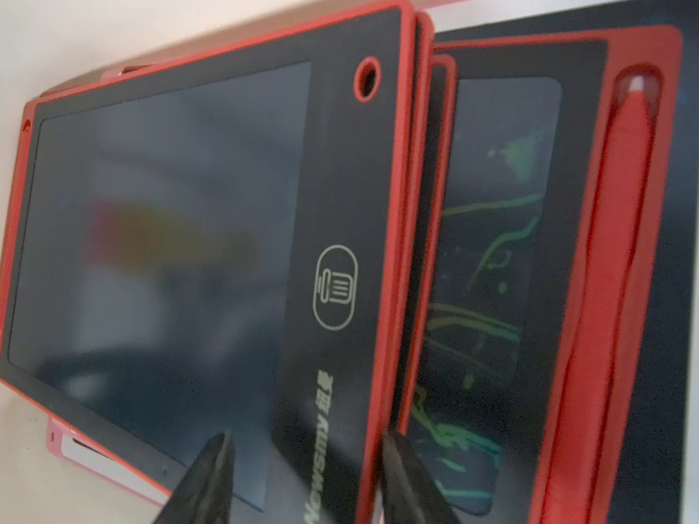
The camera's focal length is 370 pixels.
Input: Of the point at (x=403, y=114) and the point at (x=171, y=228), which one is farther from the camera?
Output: point at (x=171, y=228)
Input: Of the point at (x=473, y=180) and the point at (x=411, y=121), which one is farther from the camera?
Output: point at (x=473, y=180)
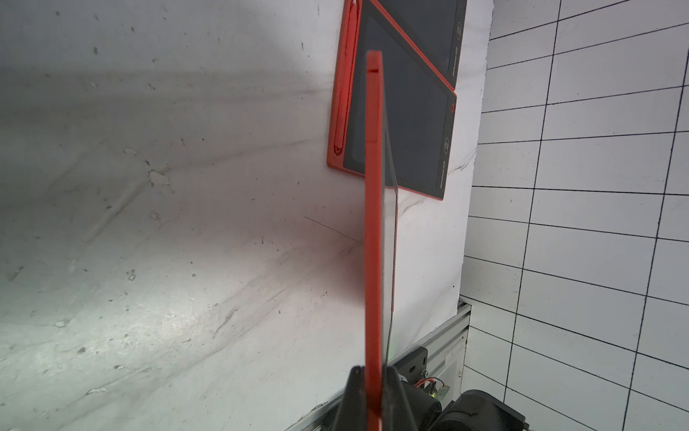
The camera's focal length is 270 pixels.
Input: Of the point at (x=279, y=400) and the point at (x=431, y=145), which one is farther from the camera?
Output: point at (x=431, y=145)
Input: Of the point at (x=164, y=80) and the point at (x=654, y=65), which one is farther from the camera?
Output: point at (x=654, y=65)
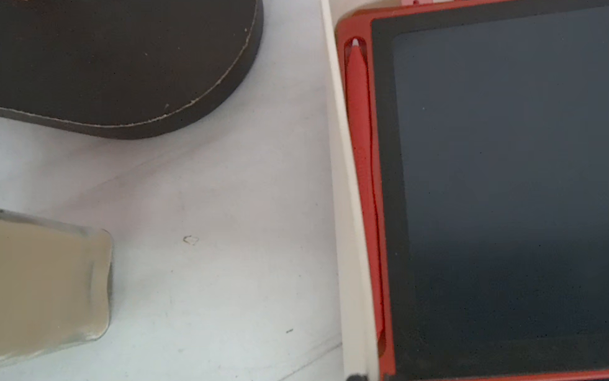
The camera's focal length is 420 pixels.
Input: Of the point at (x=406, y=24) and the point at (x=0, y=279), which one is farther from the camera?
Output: point at (x=406, y=24)
